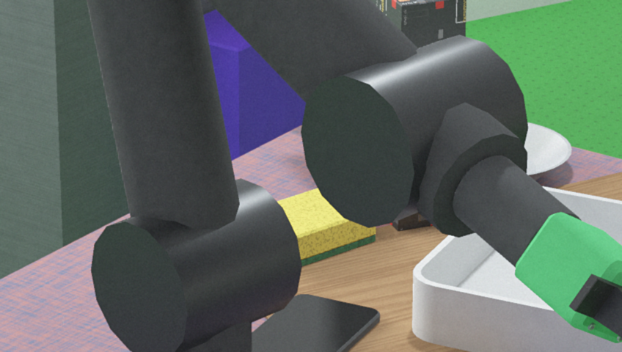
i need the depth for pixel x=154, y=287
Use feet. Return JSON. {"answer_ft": 5.9}
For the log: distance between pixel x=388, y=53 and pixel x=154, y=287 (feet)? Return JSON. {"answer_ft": 0.8}
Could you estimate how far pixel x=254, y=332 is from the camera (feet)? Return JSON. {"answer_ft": 6.7}
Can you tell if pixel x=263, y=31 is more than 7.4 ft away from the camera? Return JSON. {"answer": false}
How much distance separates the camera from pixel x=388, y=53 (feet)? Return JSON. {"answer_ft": 5.5}
